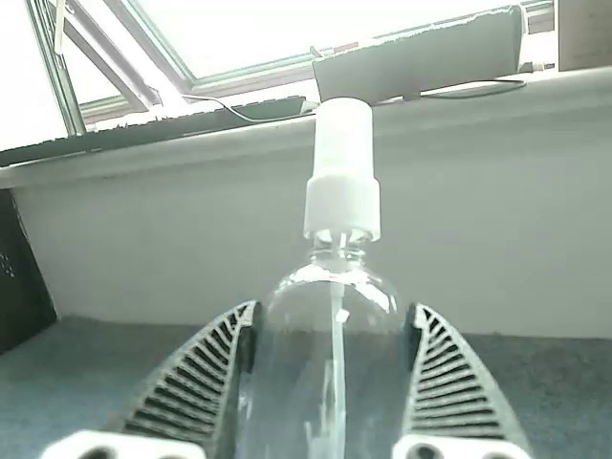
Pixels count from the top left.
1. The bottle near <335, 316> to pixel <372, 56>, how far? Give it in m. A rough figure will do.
0.33
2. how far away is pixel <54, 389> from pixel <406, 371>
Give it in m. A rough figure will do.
0.56
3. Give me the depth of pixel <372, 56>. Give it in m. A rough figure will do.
0.40
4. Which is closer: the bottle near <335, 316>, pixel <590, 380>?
bottle near <335, 316>
